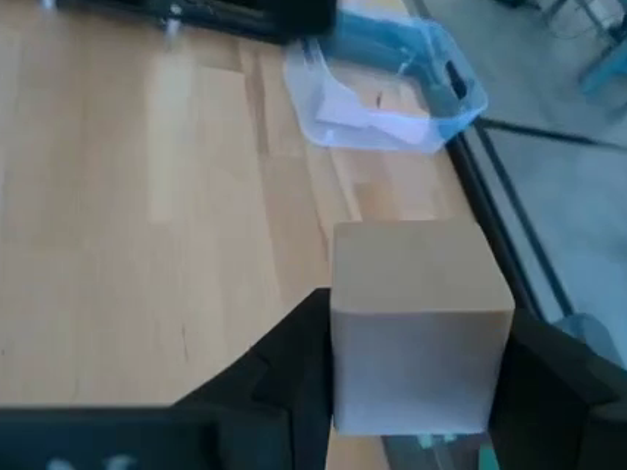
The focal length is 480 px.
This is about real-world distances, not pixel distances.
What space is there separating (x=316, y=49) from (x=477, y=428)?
410 mm

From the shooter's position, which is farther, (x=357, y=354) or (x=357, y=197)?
(x=357, y=197)

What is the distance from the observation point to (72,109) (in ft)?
1.307

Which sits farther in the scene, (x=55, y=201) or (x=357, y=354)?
(x=55, y=201)

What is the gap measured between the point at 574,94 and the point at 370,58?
2.514 meters

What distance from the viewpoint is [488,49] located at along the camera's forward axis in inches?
98.23

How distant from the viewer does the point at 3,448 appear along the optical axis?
0.036 meters

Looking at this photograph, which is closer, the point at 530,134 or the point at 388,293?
the point at 388,293

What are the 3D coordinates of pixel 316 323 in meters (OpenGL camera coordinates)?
(0.001, -0.017, -0.089)

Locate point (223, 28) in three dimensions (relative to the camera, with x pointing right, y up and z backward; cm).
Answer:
(-9.5, 22.2, -51.9)

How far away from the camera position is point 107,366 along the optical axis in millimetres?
304

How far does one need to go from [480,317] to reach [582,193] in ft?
7.710

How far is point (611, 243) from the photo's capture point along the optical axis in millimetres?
1974

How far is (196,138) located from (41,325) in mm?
201

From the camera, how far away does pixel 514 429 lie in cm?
7.5

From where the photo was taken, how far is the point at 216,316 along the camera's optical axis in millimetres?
348

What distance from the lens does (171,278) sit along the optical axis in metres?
0.352

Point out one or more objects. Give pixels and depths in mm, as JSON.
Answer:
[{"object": "pale tan wooden block", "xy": [413, 320], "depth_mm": 75}]
